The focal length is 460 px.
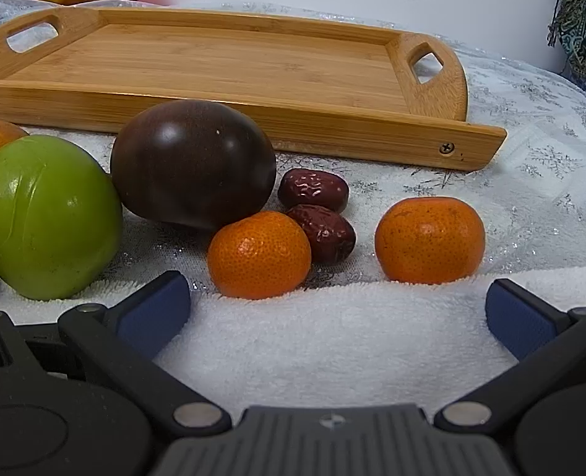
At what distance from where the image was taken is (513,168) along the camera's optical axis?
25.0 cm

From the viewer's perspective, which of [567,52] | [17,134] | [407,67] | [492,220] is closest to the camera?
[17,134]

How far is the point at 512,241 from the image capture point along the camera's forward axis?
0.197 metres

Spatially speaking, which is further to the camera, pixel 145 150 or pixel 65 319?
pixel 145 150

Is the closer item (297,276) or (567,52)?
(297,276)

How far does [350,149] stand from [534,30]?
69.5 centimetres

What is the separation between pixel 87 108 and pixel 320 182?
14.2cm

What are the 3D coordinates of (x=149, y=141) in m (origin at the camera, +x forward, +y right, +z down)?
(0.151, -0.050, -0.032)

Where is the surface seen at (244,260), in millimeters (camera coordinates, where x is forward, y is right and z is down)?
(154, -16, 8)

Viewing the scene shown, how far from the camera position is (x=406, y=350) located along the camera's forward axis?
13.5 cm

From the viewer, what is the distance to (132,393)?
6.7 centimetres

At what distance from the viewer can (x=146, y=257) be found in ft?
0.573

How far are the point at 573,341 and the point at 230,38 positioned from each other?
0.408 meters

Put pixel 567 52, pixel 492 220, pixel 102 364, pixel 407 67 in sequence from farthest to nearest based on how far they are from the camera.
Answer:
pixel 567 52 > pixel 407 67 > pixel 492 220 > pixel 102 364

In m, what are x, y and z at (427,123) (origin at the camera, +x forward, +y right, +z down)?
(0.221, 0.068, -0.057)

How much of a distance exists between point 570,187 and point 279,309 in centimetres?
20.1

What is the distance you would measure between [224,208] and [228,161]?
17 millimetres

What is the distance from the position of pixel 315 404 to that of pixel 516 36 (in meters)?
0.815

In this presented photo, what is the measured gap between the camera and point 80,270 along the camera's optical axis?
0.144 metres

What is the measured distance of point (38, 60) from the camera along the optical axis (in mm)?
328

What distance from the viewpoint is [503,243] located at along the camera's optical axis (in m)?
0.195

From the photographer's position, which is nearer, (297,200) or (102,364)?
(102,364)

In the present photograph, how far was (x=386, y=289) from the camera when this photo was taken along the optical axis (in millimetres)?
155
